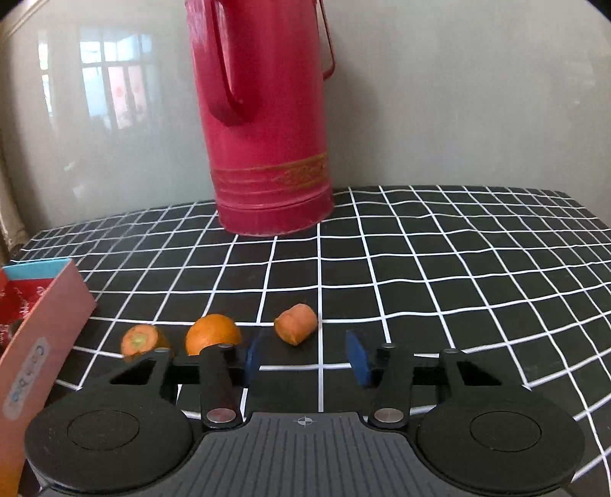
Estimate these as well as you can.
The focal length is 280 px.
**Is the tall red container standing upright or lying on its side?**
Standing upright

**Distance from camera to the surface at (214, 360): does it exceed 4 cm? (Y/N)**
Y

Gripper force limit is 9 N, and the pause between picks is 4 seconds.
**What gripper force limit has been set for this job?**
The gripper force limit is 9 N.

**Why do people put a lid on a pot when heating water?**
A lid keeps the heat in, so the water boils sooner.

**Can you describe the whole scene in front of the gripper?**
A table covered with a black cloth with white grid lines stands against a pale, shiny wall. A tall red jug-like container with a handle stands at the back, three small orange items sit in the middle, and part of a pinkish box is at the left. The black gripper is visible along the bottom edge.

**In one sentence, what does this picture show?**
A robot gripper faces a few small orange pieces of food on a checked black-and-white tabletop, with a tall red container behind them.

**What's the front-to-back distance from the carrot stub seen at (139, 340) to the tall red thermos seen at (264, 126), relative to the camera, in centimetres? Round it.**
8 cm farther.

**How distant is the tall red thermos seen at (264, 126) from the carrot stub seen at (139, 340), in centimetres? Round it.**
Approximately 21 cm.

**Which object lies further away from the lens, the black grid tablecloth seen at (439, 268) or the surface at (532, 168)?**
Looks like the surface at (532, 168).

